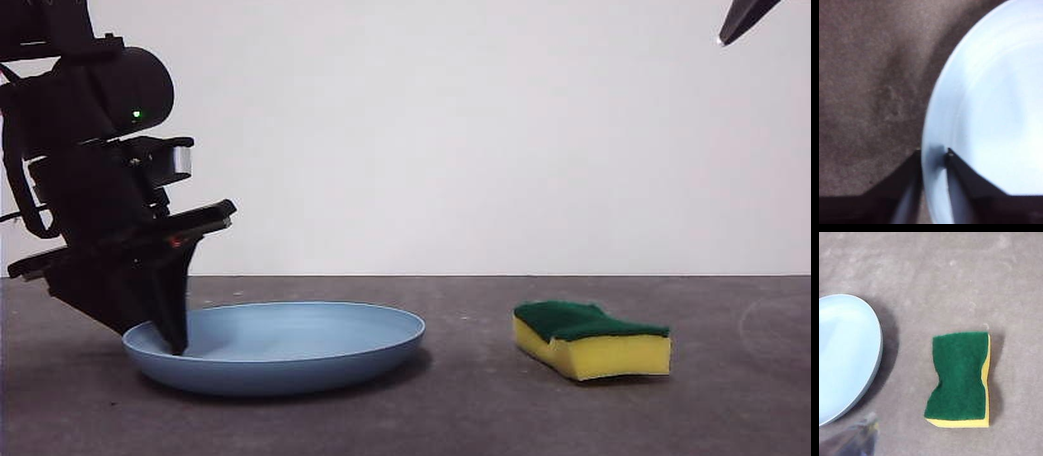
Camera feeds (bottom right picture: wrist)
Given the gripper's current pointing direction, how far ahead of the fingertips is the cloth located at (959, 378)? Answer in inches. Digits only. 6.9
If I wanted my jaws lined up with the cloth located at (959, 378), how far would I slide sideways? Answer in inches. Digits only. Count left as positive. 0.3
